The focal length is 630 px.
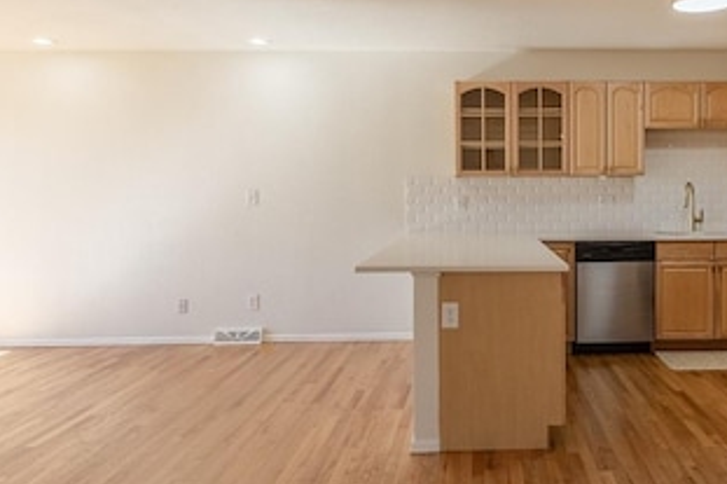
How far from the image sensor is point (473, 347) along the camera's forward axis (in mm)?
3096

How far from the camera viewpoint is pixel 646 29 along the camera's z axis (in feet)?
13.6

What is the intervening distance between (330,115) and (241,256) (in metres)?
1.40

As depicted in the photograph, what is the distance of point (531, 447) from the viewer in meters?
3.06

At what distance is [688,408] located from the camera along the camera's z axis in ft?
11.3

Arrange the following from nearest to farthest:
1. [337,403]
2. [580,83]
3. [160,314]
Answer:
1. [337,403]
2. [580,83]
3. [160,314]

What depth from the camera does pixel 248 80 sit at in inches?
212

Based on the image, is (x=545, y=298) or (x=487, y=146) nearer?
(x=545, y=298)

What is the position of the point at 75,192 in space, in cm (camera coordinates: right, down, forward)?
(-233, -44, 567)

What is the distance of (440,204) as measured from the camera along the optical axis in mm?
5258

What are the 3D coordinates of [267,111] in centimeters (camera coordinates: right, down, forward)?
(-76, -112, 539)

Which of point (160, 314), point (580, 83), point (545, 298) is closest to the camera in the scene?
point (545, 298)

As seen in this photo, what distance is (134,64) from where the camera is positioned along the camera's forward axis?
5507mm

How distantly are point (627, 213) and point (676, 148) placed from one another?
71 centimetres

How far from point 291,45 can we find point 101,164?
190cm

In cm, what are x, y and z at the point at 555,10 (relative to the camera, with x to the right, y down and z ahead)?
(123, -148, 376)

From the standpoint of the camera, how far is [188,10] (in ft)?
13.6

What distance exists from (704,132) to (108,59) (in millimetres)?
5073

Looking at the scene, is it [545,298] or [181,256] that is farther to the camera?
[181,256]

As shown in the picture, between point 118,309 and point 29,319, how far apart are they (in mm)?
742

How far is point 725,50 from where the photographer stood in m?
4.74

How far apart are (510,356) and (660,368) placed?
5.95 ft

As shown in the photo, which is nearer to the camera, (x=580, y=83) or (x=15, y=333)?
(x=580, y=83)
